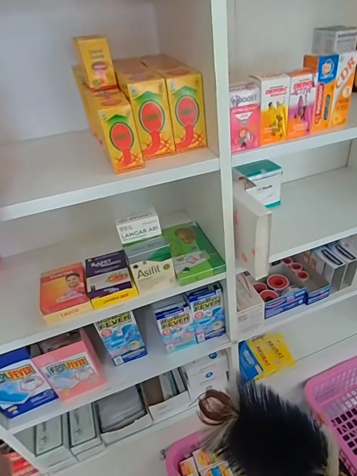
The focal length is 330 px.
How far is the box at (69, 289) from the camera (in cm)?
56.5
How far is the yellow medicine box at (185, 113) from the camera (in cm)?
48.0
